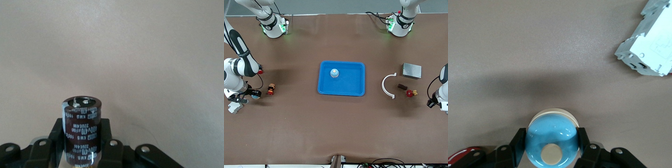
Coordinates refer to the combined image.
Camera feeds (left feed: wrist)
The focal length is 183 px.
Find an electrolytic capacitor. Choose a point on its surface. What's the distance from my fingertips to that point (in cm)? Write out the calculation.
Where the fingertips would meet: at (82, 135), depth ≈ 16.4 cm
Electrolytic capacitor: at (81, 126), depth ≈ 13.2 cm
Forward = object depth - fingertip depth = 13.2 - 16.4 = -3.2 cm
Right of the fingertips ≈ 0.1 cm
Down from the fingertips ≈ -1.8 cm
Total distance = √(forward² + right² + down²) = √((-3.2)² + 0.1² + (-1.8)²) = 3.7 cm
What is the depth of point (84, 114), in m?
0.133
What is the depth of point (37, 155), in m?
0.104
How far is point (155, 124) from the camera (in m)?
0.238
